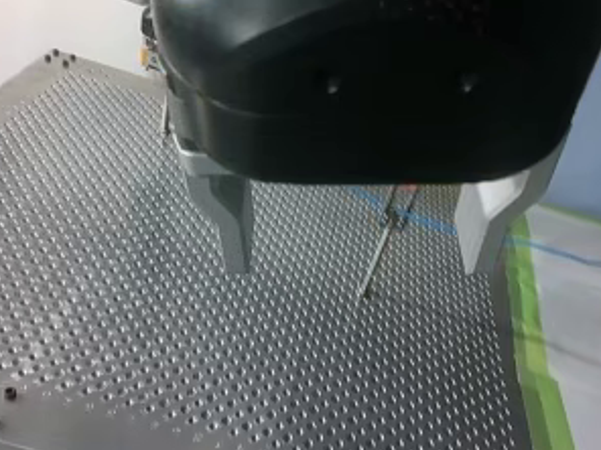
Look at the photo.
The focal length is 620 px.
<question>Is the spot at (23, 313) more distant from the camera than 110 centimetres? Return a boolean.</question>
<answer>False</answer>
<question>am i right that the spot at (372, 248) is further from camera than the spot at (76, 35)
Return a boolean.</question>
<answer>False</answer>
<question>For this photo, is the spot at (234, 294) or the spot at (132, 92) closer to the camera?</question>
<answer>spot at (234, 294)</answer>
